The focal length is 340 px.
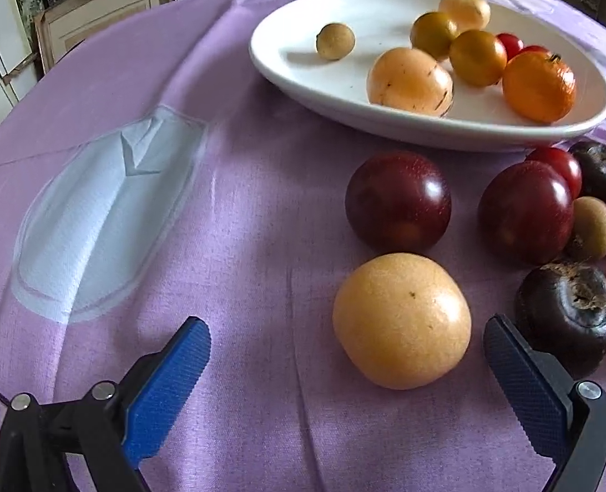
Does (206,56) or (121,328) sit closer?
(121,328)

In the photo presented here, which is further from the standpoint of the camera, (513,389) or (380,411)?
(380,411)

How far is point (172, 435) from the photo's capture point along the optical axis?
0.103 m

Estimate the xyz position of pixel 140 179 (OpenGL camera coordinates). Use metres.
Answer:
(-0.096, 0.036, -0.182)

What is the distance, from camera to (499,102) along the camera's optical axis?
0.562ft

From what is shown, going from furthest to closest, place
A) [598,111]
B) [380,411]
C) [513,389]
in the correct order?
1. [598,111]
2. [380,411]
3. [513,389]

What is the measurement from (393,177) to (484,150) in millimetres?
60

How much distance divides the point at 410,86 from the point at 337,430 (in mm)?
138

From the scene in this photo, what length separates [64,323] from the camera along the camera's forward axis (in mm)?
134

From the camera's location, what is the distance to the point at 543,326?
0.298 feet

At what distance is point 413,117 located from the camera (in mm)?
124

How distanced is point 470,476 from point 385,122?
5.48 inches

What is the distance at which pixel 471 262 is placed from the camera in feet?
0.417

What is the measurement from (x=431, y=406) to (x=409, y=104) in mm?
122

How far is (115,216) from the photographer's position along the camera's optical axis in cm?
16.9

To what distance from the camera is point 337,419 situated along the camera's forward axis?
0.338 ft

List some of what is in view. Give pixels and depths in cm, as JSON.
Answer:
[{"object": "purple tablecloth", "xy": [247, 200], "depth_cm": 15.4}]

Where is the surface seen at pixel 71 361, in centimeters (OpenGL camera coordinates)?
(-10.6, -5.3, -12.3)
